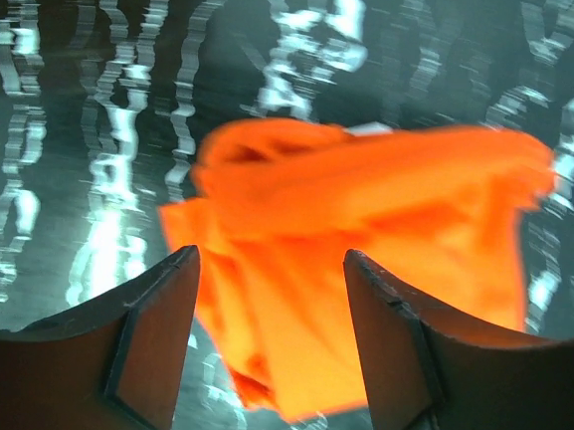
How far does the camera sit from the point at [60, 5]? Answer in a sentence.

It's about 22.4 cm away.

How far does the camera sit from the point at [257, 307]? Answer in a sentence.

It's about 22.3 cm away.

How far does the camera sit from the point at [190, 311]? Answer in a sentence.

It's about 13.3 cm away.

